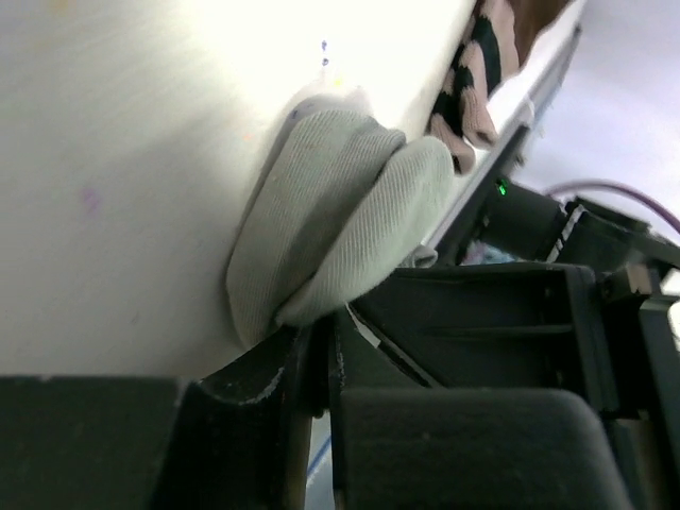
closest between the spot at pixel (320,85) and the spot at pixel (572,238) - the spot at pixel (320,85)
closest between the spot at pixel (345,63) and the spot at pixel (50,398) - the spot at pixel (50,398)
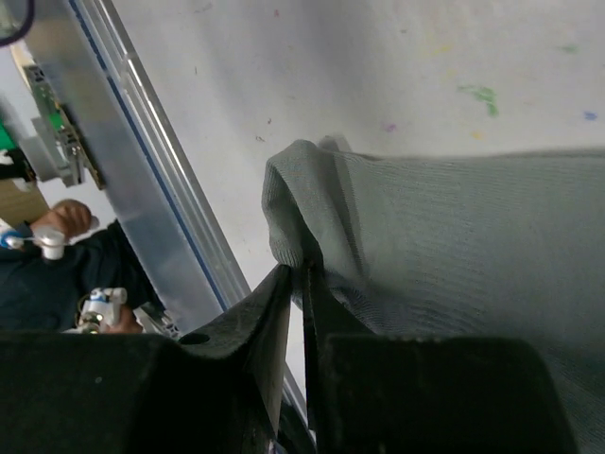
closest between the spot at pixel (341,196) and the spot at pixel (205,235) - the spot at pixel (341,196)
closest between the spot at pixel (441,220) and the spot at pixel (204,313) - the spot at pixel (441,220)
